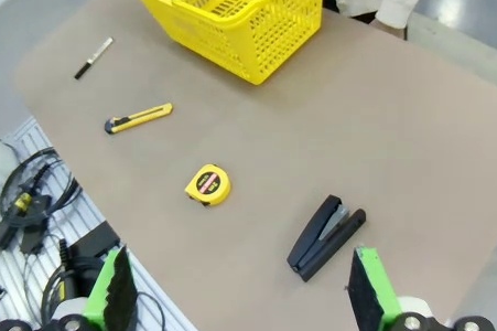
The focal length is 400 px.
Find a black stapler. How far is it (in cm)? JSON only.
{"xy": [333, 223], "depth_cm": 51.5}
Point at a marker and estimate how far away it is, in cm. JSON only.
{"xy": [106, 45], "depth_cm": 94.0}
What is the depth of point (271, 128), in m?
0.661
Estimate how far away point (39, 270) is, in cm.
79.1
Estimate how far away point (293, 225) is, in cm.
55.3
